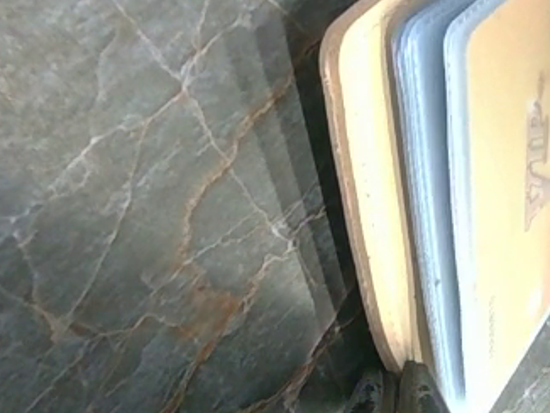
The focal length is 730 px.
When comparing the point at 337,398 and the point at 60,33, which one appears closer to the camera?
the point at 60,33

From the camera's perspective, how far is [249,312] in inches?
4.65

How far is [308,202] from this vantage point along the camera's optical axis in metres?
0.119

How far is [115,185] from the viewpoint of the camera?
9.6 centimetres

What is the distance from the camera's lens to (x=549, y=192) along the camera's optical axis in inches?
5.65

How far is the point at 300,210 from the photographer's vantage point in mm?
118

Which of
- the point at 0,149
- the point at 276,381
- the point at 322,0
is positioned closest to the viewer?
the point at 0,149

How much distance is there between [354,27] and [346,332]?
0.198 ft

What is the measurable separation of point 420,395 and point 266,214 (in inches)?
1.49

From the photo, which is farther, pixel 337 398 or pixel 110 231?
pixel 337 398

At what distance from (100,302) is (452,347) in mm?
68

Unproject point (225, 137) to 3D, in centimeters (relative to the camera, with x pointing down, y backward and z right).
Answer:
(-0.9, -10.5, -0.6)

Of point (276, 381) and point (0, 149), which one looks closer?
point (0, 149)

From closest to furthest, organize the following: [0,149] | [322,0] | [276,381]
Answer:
[0,149]
[322,0]
[276,381]

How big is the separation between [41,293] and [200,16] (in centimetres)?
3.9

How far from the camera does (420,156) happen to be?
0.111 m

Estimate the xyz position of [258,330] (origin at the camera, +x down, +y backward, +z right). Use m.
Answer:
(0.020, -0.121, -0.002)

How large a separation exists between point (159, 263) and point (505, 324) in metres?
0.079

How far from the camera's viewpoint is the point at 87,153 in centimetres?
9.3

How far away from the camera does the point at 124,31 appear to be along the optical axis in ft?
0.298

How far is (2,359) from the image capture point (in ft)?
0.308

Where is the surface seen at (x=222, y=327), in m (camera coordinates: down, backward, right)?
(0.019, -0.116, -0.008)
